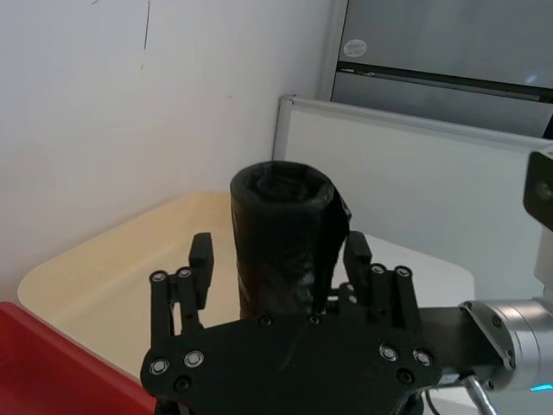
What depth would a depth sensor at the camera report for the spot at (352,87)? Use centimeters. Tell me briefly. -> Looks like 101.3cm.
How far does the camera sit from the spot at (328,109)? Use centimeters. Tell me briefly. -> About 78.7cm from the camera.
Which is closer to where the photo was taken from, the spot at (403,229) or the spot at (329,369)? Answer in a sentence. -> The spot at (329,369) is in front.
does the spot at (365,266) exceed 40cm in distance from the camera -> No.
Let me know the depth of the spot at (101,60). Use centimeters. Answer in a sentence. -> The spot at (101,60) sits about 39.0cm away.
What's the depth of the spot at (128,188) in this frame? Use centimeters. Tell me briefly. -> 49.9cm, roughly.
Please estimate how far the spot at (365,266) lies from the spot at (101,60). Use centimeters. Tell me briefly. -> approx 39.0cm
